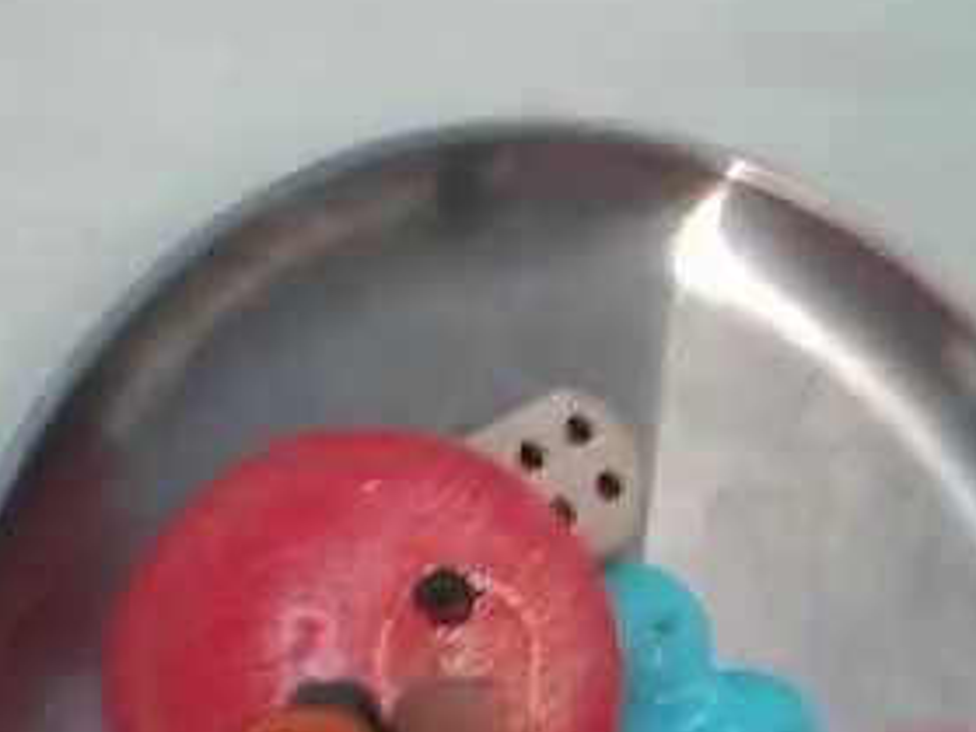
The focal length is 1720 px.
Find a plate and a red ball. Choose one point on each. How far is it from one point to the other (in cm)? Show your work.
Plate: at (897, 537), depth ≈ 35.1 cm
Red ball: at (386, 562), depth ≈ 25.2 cm
Difference across the image ≈ 10.5 cm
Depth difference = 35.1 - 25.2 = 9.9 cm
Total distance = √(difference across the image² + depth difference²) = √(10.5² + 9.9²) = 14.4 cm
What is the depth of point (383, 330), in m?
0.33
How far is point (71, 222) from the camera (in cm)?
31.6
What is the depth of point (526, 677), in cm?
24.4
